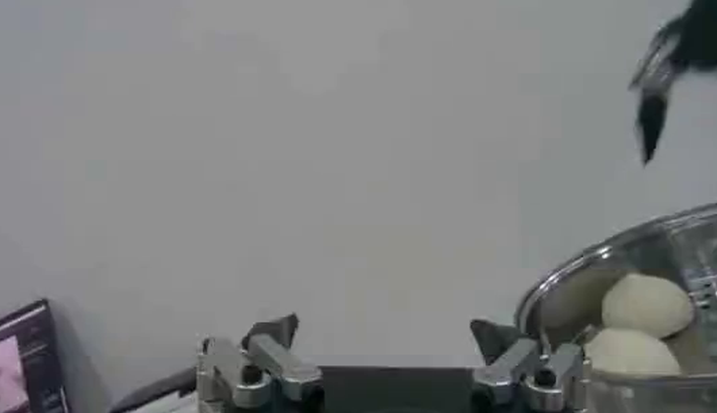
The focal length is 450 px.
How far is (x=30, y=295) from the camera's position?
2.480 feet

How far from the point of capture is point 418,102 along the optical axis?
0.651 meters

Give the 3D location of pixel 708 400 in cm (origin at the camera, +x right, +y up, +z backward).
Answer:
(18.5, -10.2, -22.9)

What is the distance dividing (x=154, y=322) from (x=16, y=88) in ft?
1.420

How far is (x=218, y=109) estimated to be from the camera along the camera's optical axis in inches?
27.03

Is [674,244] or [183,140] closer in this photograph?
[674,244]

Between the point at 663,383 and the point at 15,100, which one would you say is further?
the point at 15,100

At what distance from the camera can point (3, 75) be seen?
713 millimetres

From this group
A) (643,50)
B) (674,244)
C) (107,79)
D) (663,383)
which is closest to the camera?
(663,383)

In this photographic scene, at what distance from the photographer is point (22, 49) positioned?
2.312ft

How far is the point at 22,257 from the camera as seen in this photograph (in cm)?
75.0

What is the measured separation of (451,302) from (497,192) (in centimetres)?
18.2

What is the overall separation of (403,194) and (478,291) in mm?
188

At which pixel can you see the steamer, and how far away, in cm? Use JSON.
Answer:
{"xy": [583, 283], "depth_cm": 46.8}

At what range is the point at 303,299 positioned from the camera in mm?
712

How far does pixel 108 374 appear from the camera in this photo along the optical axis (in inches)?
29.99

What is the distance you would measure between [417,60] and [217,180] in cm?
35.4

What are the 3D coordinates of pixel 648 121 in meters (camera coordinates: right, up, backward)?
(0.244, 0.072, -0.371)
